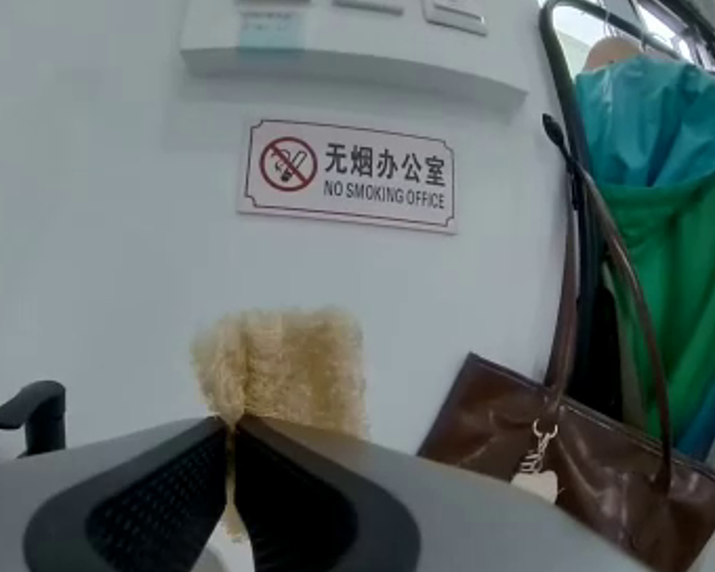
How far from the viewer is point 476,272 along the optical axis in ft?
1.288

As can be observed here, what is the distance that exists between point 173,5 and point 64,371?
0.506 meters

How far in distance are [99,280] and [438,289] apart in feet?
1.278

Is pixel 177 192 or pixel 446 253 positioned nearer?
pixel 177 192

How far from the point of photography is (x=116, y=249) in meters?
0.280

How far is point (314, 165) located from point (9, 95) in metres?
0.443

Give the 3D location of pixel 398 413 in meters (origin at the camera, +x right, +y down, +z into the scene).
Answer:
(0.052, 0.145, 0.372)

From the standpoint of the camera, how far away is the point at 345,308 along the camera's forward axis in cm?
35.3

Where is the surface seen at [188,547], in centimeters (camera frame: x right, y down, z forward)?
(-4.3, 8.2, 7.2)

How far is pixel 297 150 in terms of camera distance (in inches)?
13.20

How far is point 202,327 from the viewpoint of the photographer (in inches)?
12.24

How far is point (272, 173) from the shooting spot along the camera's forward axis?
328 millimetres

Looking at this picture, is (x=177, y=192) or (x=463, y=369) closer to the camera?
(x=177, y=192)

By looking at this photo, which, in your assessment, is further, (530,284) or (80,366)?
(530,284)

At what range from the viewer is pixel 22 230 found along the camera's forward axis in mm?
236

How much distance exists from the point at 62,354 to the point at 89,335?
48 millimetres

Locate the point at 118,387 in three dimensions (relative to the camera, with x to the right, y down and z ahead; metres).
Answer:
(-0.261, 0.125, 0.284)

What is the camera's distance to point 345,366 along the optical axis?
0.128m

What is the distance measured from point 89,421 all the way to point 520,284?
546 millimetres

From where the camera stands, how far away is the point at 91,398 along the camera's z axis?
273 millimetres

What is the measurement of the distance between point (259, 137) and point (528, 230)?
1.121 feet
